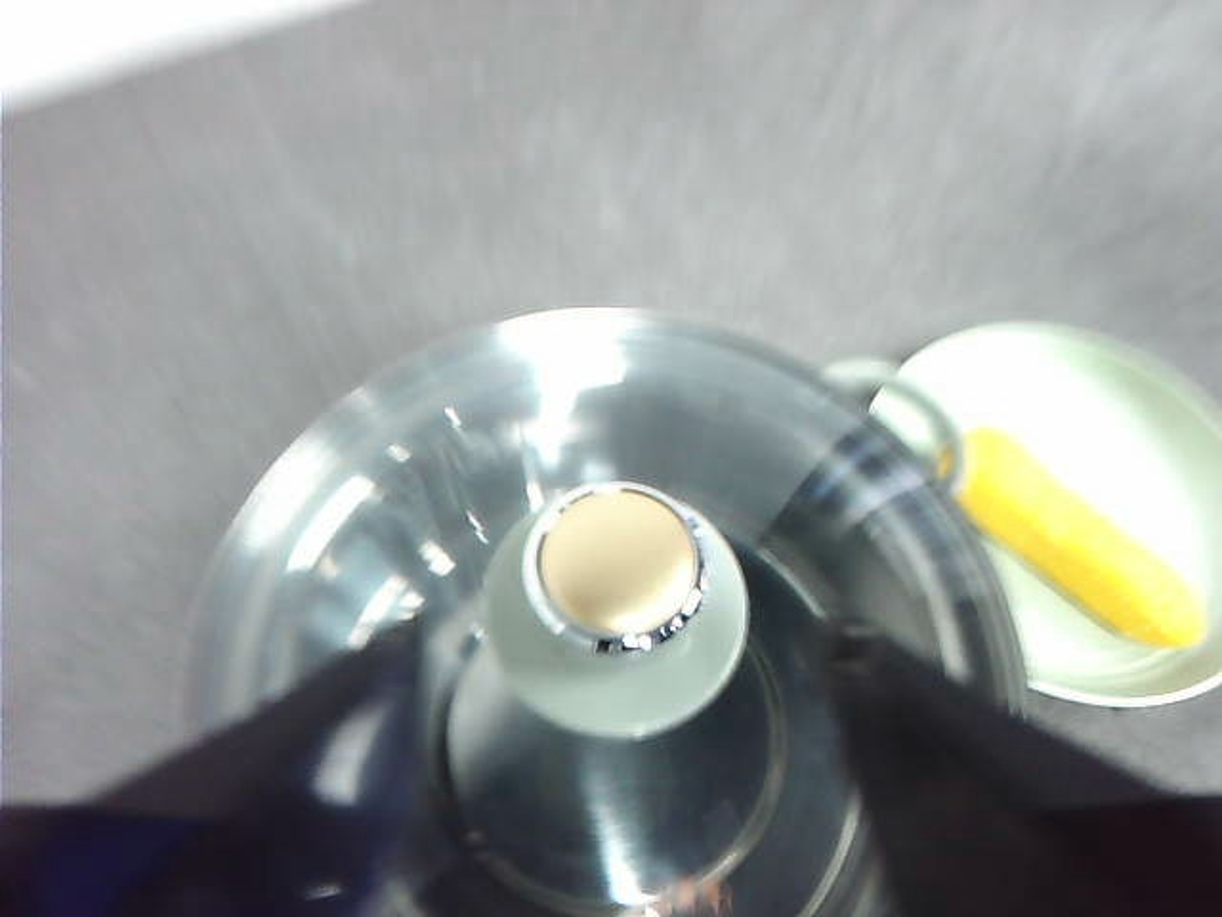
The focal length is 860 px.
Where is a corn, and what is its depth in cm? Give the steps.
Position in the image: (1012, 497)
Opposite edges: (1050, 580), (1101, 516)
Size in the image = sqrt((1101 - 1050)**2 + (580 - 516)**2) = 82 px
True size ~ 3.7 cm
Depth = focal length * true size / size in the image = 860 * 3.7 / 82 = 38.8 cm
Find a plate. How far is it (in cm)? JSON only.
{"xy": [1114, 421], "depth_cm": 46.7}
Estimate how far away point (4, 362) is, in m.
0.473
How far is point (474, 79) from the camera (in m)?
0.605
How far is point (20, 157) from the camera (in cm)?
55.4
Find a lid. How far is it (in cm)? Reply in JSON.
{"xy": [652, 449], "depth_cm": 32.0}
